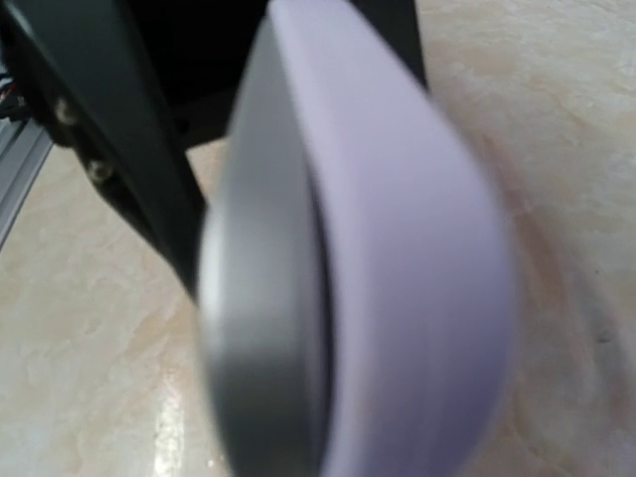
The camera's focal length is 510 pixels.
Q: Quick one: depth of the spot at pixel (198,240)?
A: Roughly 7.8 centimetres.
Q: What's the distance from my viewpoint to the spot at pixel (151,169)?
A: That's 7.8 centimetres.
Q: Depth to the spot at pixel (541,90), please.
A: I'd estimate 31.7 centimetres.
